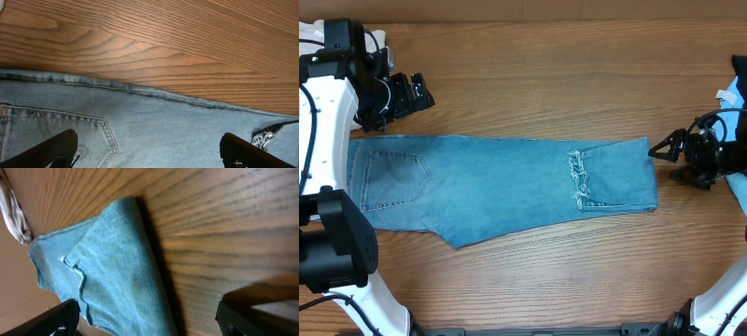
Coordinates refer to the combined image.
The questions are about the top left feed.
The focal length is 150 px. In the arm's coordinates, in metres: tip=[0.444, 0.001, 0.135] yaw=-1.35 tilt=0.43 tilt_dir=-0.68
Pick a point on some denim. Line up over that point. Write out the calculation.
Denim: pixel (163, 126)
Spot straight below the gripper: (117, 89)
Offset right in the image ≈ 0.079 m
Offset up in the image ≈ -0.072 m
Image right, in the arm's axes = (cos(yaw), sin(yaw)) = (cos(-1.35), sin(-1.35)) = (0.219, -0.976)
Image up, in the arm's axes = (-sin(yaw), cos(yaw)) = (0.976, 0.219)
Move = offset right * image right + offset up * image up = 0.079 * (0.219, -0.976) + (-0.072) * (0.976, 0.219) = (-0.053, -0.093) m
New position = tip + move = (0.444, 0.001) + (-0.053, -0.093) = (0.391, -0.092) m
Distance to move = sqrt((-0.053)^2 + (-0.093)^2) = 0.107 m
Already lined up (within 0.02 m)? 0.107 >= 0.02, so no
